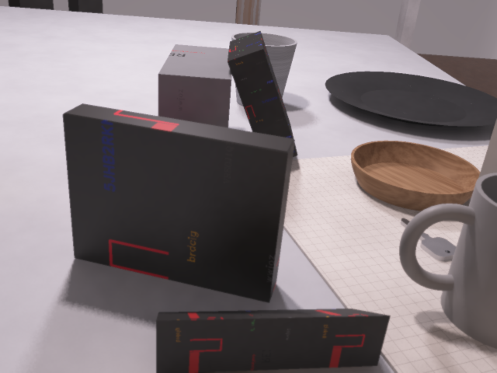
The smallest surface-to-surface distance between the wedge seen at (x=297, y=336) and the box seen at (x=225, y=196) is 9 millimetres.
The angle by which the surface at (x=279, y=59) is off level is 81°.
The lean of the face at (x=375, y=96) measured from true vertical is 90°.
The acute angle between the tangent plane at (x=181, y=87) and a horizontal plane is 90°.
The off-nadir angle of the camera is 64°.
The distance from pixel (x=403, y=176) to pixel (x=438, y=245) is 129 millimetres.
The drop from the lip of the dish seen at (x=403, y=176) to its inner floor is 20 millimetres.
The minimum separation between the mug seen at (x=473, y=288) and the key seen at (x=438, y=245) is 25 millimetres.
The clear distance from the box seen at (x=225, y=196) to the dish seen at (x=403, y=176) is 152 millimetres.
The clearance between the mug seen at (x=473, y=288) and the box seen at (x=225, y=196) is 71 millimetres.
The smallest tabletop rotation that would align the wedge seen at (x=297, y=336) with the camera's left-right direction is 7°.
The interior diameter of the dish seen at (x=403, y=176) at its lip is 114 millimetres.
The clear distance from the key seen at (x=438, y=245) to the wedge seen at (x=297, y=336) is 97 millimetres.
